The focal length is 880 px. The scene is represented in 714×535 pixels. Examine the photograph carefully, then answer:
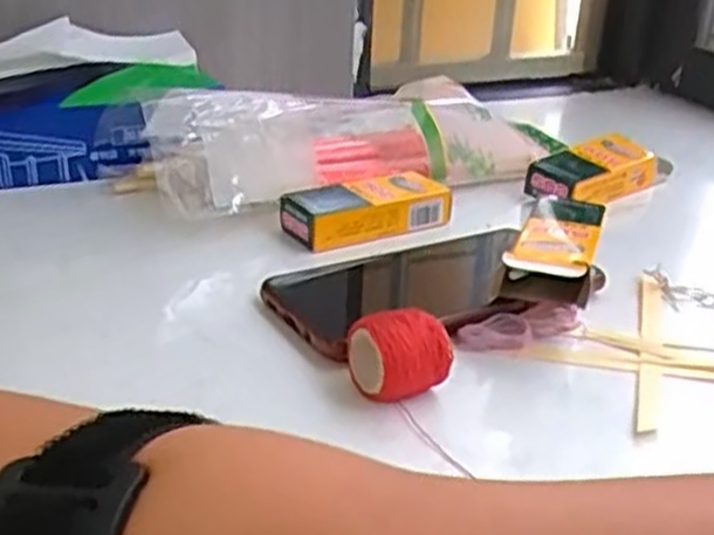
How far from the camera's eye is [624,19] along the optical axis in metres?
0.862

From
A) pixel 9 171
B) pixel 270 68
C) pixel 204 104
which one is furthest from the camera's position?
pixel 270 68

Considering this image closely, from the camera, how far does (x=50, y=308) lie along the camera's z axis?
1.817 feet

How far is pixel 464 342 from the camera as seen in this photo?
15.70 inches

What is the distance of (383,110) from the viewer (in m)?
0.586

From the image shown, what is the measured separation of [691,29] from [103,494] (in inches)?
30.43

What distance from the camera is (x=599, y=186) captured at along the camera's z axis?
1.844 ft

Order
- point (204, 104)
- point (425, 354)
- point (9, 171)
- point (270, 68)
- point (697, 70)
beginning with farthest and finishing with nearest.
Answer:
1. point (697, 70)
2. point (270, 68)
3. point (9, 171)
4. point (204, 104)
5. point (425, 354)

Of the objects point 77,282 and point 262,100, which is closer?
point 262,100

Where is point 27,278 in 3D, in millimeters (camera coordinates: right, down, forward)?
(-211, 7, 557)

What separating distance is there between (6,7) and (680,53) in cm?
66.7

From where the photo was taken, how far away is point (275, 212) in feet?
1.664

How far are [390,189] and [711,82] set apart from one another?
427 millimetres

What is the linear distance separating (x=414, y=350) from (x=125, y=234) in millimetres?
267

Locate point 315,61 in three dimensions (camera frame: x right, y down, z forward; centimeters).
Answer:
(-3.4, -16.9, 71.9)

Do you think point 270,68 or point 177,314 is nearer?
point 177,314

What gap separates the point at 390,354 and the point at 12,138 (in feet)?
1.028

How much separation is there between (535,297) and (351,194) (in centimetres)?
14.4

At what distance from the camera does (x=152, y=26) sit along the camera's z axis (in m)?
0.628

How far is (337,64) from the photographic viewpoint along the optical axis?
723mm

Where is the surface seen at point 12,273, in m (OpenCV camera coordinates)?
(-0.220, 0.004, 0.556)

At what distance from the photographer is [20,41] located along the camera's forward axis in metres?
0.559

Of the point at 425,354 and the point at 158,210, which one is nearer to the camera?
the point at 425,354
